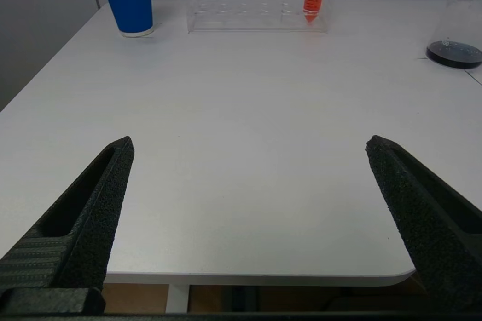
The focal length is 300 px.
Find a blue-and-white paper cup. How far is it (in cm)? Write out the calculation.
Pixel: (136, 9)
Opposite edges: (113, 14), (151, 11)
Apparent size = sqrt((151 - 113)^2 + (14 - 11)^2) = 38 px
Physical size: about 6.2 cm
Distance = focal length * physical size / apparent size = 300 * 6.2 / 38 = 48.9 cm
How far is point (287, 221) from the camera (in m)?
0.24
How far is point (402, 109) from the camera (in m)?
0.35
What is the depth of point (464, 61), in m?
0.41
